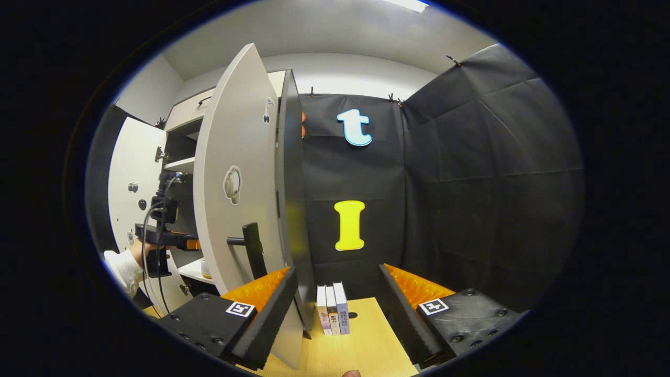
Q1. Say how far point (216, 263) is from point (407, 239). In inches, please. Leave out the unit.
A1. 39.4

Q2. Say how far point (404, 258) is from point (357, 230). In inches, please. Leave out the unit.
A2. 15.0

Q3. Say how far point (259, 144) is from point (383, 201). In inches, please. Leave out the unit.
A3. 32.1

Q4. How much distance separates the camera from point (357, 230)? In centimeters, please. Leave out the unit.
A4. 93.4

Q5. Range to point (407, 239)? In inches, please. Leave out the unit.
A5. 36.2

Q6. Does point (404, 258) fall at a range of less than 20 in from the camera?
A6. No.

